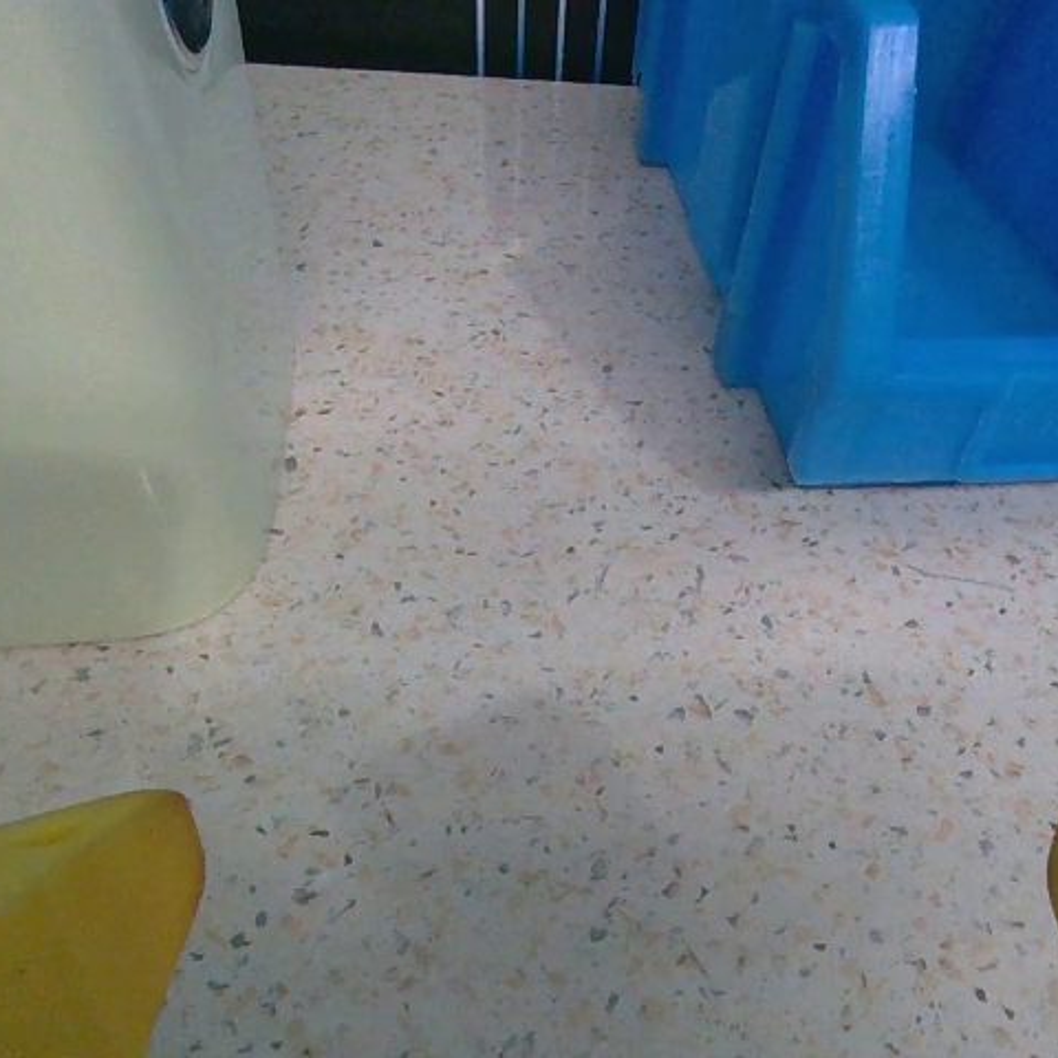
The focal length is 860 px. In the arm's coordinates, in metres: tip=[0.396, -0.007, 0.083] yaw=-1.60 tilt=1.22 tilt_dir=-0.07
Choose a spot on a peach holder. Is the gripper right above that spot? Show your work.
Peach holder: at (58, 331)
Spot straight below the gripper: (570, 1011)
Gap right in the image ≈ -0.085 m
Gap up in the image ≈ 0.066 m
Image right, in the arm's axes = (cos(yaw), sin(yaw)) = (cos(-1.60), sin(-1.60)) = (-0.029, -1.000)
Image up, in the arm's axes = (-sin(yaw), cos(yaw)) = (1.000, -0.029)
Move = gap right × image right + gap up × image up = -0.085 × (-0.029, -1.000) + 0.066 × (1.000, -0.029) = (0.068, 0.083) m
Goal = tip + move = (0.396, -0.007) + (0.068, 0.083) = (0.464, 0.076) m
Distance to move = √(0.068² + 0.083²) = 0.107 m
Lined up (within 0.02 m)? 0.107 ≥ 0.02, so no
